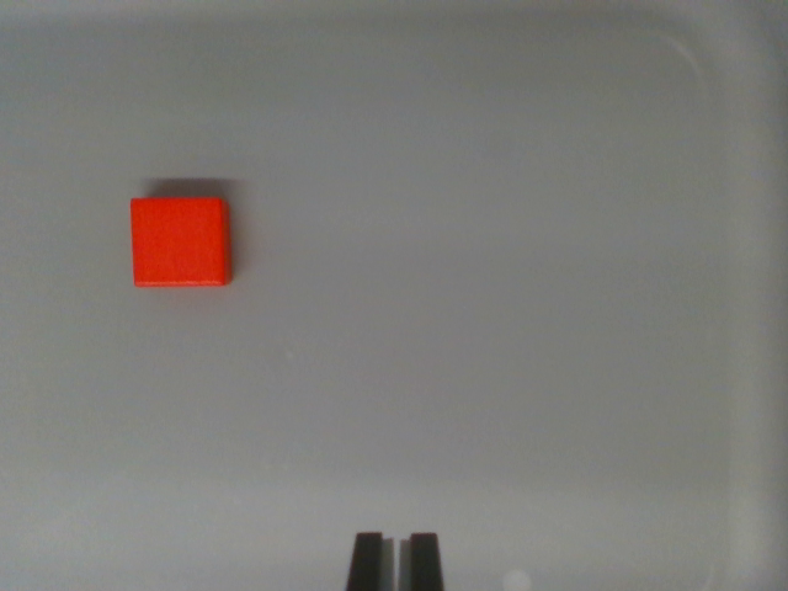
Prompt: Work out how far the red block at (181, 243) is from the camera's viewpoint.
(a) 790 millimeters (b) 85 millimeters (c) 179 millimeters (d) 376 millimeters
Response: (d) 376 millimeters

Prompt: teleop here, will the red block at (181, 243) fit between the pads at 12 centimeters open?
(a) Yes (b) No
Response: (a) Yes

